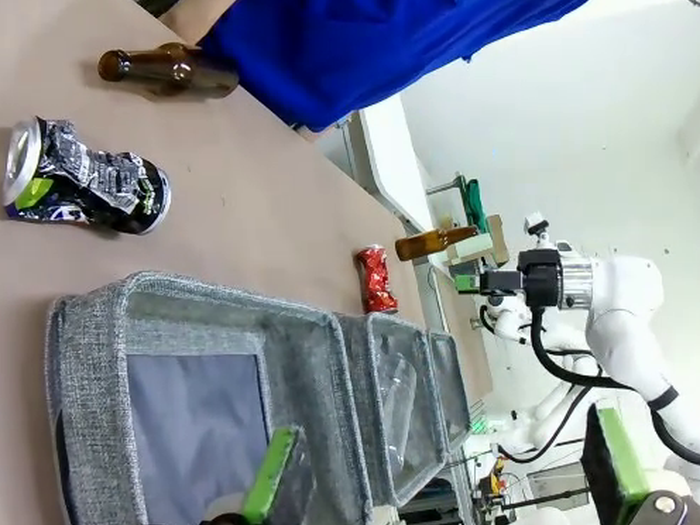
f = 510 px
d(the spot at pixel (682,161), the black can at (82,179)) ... 401 cm.
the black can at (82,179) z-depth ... 30 cm.
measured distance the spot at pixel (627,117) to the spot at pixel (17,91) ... 355 cm.
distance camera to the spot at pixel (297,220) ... 70 cm.
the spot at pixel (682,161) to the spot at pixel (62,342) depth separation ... 296 cm.
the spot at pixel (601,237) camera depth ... 340 cm.
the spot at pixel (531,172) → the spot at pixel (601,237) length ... 73 cm.
